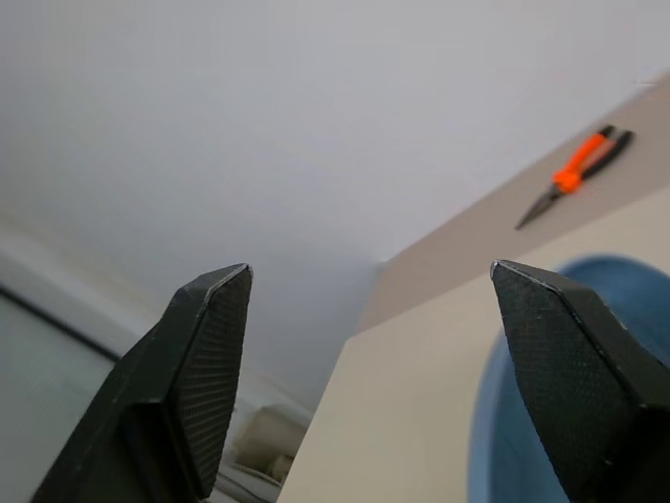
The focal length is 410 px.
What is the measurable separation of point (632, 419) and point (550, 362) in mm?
20

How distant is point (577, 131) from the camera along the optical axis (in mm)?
552

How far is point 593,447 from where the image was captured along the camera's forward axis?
64mm

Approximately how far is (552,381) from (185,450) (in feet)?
0.21

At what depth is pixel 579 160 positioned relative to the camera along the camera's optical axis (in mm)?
470

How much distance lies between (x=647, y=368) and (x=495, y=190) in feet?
2.05

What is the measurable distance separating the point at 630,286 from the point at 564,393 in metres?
0.12

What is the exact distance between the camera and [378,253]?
869mm

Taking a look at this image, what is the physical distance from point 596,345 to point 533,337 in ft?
0.06

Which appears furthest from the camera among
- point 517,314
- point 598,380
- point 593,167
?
point 593,167

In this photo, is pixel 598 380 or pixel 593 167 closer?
pixel 598 380

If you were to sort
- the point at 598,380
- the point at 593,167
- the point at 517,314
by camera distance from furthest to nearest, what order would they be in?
the point at 593,167 > the point at 517,314 > the point at 598,380

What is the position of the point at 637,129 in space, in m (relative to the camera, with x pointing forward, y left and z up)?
(0.430, -0.325, 0.129)

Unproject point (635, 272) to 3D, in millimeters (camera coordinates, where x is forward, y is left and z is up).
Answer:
(164, -123, -9)

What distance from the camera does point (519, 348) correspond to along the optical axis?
0.296 feet

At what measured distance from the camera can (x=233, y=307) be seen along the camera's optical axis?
0.286 ft

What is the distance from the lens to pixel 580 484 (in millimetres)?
67

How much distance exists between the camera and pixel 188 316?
69 millimetres

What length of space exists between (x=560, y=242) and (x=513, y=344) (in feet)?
1.29

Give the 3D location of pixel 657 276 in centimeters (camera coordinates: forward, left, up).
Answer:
(16.4, -13.2, -1.0)

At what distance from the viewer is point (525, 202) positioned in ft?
1.77
